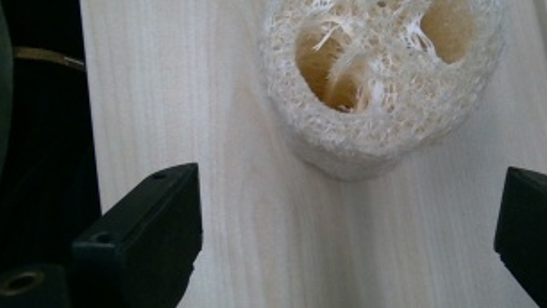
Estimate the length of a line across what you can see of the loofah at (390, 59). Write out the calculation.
True size: about 5.8 cm
Edge pixels: (263, 59), (497, 59)
Apparent size = 497 - 263 = 234 px
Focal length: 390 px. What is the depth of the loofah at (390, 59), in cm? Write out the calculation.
Distance = focal length * true size / apparent size = 390 * 5.8 / 234 = 9.7 cm
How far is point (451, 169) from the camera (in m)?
0.17
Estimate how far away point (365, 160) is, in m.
0.10
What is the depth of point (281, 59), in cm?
9.5
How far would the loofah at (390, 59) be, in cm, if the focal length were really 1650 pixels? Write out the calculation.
Distance = focal length * true size / apparent size = 1650 * 5.8 / 234 = 40.9 cm
